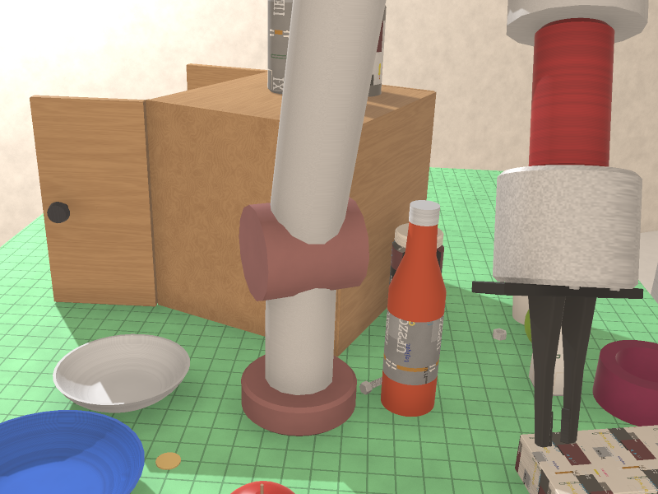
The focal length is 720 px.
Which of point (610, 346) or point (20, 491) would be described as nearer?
point (20, 491)

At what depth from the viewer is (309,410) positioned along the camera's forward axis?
731 millimetres

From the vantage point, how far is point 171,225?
0.944 metres

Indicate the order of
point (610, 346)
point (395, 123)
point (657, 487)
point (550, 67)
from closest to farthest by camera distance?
point (550, 67), point (657, 487), point (610, 346), point (395, 123)

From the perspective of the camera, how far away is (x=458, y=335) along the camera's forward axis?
3.125 ft

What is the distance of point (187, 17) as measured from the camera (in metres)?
2.716

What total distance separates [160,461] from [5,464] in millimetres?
141

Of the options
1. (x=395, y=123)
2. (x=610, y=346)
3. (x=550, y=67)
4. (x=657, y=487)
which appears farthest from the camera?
(x=395, y=123)

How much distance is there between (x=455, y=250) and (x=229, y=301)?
17.68 inches

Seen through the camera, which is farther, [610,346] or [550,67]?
[610,346]

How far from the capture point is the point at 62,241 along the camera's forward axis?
0.960 m

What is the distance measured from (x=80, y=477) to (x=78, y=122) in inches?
17.33

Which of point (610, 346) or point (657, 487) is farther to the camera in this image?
point (610, 346)

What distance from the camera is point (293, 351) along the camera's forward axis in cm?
73.2

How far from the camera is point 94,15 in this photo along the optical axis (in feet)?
8.506

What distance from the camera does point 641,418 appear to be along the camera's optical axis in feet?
2.545

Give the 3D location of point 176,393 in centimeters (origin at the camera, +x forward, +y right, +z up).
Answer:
(80.8, -17.0, -16.3)

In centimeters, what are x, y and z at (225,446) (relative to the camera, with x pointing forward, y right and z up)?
(72.5, -10.3, -19.9)

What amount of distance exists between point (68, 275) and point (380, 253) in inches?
16.57

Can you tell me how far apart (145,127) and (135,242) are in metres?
0.155

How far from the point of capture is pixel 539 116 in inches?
15.26

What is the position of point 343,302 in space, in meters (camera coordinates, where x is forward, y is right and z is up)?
(0.872, 0.017, -0.067)

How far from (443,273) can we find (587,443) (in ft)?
1.566
